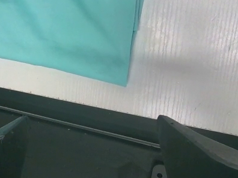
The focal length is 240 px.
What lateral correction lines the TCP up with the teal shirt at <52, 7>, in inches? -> Just about 1.8in left.
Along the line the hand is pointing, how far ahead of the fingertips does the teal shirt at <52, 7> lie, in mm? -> The teal shirt at <52, 7> is 162mm ahead.
